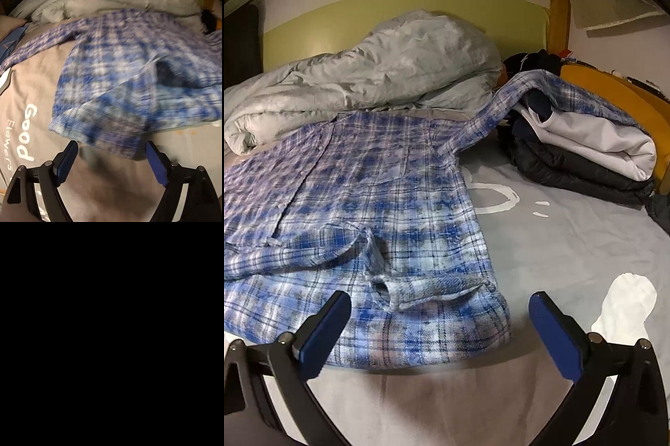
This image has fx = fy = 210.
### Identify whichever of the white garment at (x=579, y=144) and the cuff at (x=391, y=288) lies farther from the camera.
The white garment

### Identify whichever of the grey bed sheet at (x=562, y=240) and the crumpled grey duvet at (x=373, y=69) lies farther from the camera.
The crumpled grey duvet

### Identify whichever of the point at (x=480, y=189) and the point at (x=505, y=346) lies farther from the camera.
The point at (x=480, y=189)

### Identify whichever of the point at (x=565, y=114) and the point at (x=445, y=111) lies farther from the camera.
The point at (x=445, y=111)

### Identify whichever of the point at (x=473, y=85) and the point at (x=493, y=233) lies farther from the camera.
The point at (x=473, y=85)

